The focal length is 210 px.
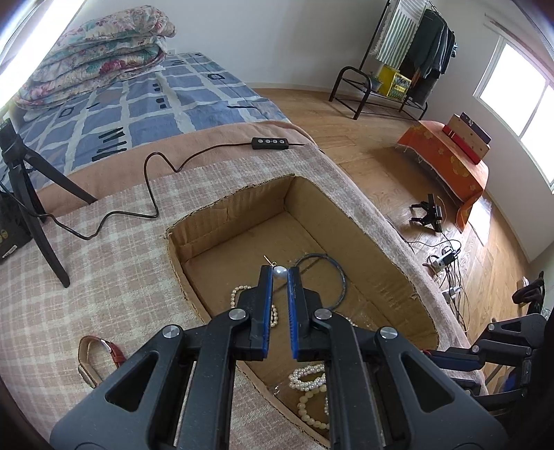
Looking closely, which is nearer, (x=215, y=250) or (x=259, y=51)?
(x=215, y=250)

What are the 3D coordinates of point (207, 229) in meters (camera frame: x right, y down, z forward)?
(-0.072, 0.011, 0.207)

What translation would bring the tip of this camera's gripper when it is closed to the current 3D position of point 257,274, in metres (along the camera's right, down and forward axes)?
(-0.022, 0.025, 0.092)

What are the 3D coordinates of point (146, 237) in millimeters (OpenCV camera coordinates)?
(-157, 23, 220)

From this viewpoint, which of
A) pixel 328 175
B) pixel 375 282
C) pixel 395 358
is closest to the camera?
pixel 395 358

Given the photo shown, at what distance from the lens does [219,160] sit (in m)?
0.326

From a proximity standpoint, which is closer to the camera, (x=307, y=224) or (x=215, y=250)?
(x=215, y=250)

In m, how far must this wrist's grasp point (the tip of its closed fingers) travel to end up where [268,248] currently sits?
0.115

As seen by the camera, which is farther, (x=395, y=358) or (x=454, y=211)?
(x=454, y=211)

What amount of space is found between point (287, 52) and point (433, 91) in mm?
2034

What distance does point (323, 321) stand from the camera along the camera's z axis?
0.073 m

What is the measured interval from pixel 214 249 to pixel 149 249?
8.0 cm

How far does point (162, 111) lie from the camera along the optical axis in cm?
42.6

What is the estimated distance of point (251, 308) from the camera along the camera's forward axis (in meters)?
0.083

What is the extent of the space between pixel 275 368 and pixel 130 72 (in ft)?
3.305

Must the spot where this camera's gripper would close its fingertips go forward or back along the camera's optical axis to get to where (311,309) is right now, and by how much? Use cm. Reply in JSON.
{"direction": "back", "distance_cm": 4.9}

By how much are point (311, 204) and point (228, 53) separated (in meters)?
1.415

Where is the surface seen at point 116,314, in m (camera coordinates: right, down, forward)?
(-0.168, 0.099, 0.157)

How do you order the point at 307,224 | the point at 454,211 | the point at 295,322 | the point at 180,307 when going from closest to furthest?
the point at 295,322 < the point at 180,307 < the point at 307,224 < the point at 454,211

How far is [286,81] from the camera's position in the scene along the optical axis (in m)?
1.492

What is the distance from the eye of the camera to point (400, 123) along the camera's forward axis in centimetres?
188.6

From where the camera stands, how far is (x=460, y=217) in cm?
99.1

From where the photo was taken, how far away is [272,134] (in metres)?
0.413

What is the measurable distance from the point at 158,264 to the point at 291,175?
18.1cm

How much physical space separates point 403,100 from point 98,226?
2.780 metres

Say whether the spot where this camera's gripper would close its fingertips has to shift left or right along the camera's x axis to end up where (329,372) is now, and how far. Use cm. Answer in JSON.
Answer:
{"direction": "right", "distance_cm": 1.7}

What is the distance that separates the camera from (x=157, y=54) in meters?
0.556
